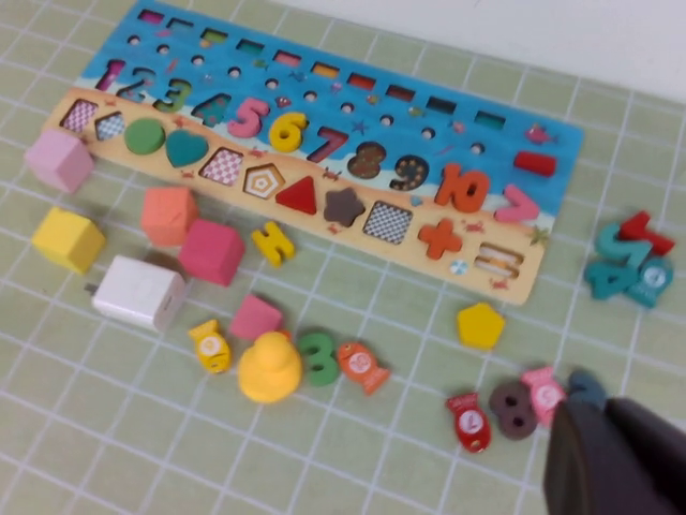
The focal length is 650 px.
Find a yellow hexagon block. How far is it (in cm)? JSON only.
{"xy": [479, 322], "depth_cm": 50.3}
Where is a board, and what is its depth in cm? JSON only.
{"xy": [442, 181], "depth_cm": 57.4}
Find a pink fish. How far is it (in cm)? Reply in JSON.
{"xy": [537, 134], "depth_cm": 59.4}
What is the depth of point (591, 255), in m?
0.547
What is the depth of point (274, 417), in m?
0.489
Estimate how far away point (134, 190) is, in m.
0.576
